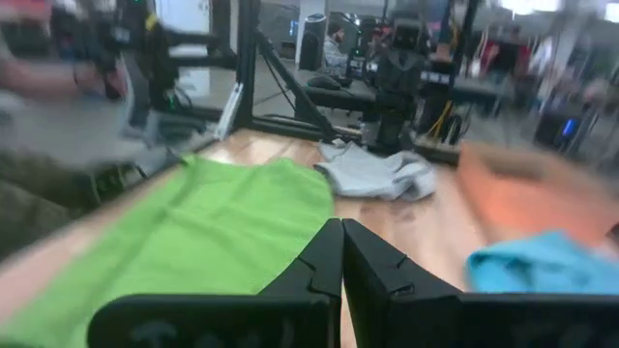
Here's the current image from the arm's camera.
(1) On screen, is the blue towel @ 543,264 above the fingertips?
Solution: no
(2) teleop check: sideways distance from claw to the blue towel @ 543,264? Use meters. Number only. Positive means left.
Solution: -0.257
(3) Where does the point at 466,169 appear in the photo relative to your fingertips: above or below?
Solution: above
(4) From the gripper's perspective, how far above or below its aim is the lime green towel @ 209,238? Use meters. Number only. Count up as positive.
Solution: -0.144
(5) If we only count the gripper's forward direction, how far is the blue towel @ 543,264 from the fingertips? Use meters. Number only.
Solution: 0.205
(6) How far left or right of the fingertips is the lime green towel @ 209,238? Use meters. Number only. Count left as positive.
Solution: 0.132
